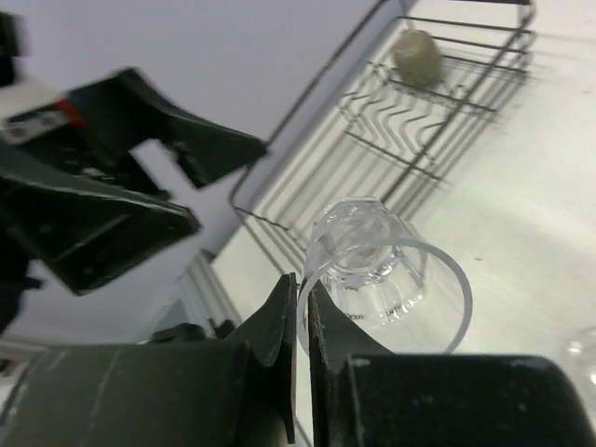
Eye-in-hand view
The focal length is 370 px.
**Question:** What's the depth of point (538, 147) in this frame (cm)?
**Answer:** Roughly 42.2 centimetres

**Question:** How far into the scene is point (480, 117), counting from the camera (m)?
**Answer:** Roughly 0.487 metres

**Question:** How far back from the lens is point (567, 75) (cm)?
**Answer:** Roughly 43.5 centimetres

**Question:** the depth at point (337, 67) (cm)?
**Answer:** Roughly 68.7 centimetres

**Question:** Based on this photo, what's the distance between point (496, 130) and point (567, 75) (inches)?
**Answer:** Roughly 3.8 inches

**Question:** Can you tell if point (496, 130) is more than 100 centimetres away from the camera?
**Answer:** No

